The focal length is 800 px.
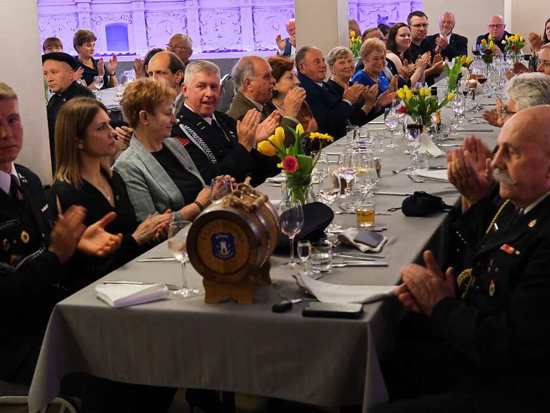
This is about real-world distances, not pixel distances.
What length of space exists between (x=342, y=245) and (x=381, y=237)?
144 mm

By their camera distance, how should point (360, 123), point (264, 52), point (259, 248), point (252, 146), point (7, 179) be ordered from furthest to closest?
1. point (264, 52)
2. point (360, 123)
3. point (252, 146)
4. point (7, 179)
5. point (259, 248)

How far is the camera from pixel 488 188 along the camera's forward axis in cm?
280

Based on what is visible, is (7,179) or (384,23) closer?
(7,179)

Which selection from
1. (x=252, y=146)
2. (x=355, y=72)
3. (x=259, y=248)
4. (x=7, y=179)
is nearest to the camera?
(x=259, y=248)

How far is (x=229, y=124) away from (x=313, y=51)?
189 centimetres

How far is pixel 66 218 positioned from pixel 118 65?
12065mm

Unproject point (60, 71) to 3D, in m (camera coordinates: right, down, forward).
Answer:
(-1.64, -1.03, 6.13)

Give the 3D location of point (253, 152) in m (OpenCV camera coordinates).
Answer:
(-0.13, -0.32, 4.77)

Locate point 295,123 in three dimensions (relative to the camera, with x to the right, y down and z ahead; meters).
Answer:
(0.13, -0.53, 5.16)

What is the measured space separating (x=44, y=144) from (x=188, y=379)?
8.76ft

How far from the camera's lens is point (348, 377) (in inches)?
81.2

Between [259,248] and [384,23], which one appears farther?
[384,23]

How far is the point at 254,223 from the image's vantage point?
2.16 meters

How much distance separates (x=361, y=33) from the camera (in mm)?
14583

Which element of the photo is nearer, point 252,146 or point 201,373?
point 201,373

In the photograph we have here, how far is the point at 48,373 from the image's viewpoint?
2246 mm

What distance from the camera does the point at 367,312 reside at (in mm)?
2097

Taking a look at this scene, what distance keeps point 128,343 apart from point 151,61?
4023 mm

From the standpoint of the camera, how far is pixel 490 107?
21.8 ft

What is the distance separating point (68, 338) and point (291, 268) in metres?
0.69

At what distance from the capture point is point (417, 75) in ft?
28.6

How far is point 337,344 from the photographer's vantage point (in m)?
2.05
